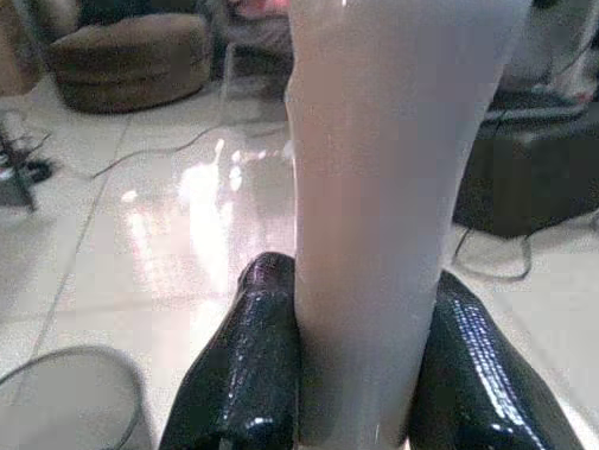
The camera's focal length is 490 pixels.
[request] Which lies at a shorter distance from the camera: the spot at pixel (291,319) or the spot at pixel (131,424)? Reply in plain English.
[reply] The spot at pixel (291,319), I think.
[request] Which object, the spot at pixel (452,331) or the spot at pixel (48,398), has more distance to the camera? Reply in plain English.
[reply] That's the spot at pixel (48,398).
[request] Estimate the true distance between the spot at pixel (20,388) and the spot at pixel (452,331). [centimetres] Reply in plain English.
[reply] Around 71.4 centimeters.
[request] What is the depth value of the spot at pixel (20,388) (centimetres)? Reply in plain English.
[reply] About 63.7 centimeters from the camera.
[request] Identify the one closer to the camera: the spot at pixel (432,367) or the spot at pixel (109,393). Reply in plain English.
[reply] The nearer one is the spot at pixel (432,367).
